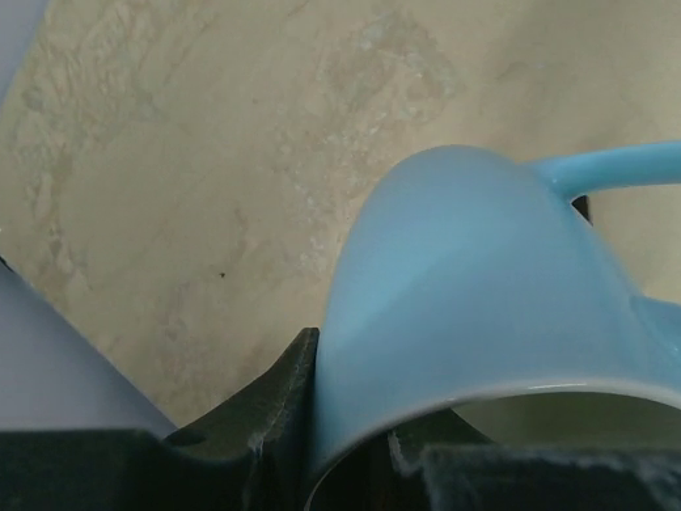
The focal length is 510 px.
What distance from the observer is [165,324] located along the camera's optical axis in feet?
1.494

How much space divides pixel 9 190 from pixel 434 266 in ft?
1.641

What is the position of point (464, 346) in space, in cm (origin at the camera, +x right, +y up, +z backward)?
(2.0, -1.4, -7.9)

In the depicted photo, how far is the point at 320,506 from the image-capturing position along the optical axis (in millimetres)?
101

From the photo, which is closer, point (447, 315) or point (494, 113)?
point (447, 315)

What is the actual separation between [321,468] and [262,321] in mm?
337

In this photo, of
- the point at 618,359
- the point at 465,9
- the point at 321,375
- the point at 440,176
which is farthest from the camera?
the point at 465,9

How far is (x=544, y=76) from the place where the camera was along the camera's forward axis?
30.8 cm

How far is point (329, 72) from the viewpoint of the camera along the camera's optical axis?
353 mm

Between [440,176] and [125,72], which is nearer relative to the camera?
[440,176]

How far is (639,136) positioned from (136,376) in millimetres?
453

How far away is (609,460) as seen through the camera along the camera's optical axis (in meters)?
0.032

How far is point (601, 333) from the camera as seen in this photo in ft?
0.257

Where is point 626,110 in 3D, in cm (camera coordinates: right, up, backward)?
(17.5, 8.8, -29.7)

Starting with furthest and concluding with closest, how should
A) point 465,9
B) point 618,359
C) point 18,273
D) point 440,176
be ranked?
point 18,273 → point 465,9 → point 440,176 → point 618,359

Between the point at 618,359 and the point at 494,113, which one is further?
the point at 494,113

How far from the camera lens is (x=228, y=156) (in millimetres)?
395

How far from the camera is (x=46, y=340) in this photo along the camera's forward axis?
513mm

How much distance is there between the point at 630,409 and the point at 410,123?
26.6 cm

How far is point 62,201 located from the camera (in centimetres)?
46.0

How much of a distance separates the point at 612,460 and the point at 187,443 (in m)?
0.056

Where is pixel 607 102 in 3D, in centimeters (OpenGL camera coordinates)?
(16.4, 9.4, -30.0)

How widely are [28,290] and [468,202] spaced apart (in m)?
0.525
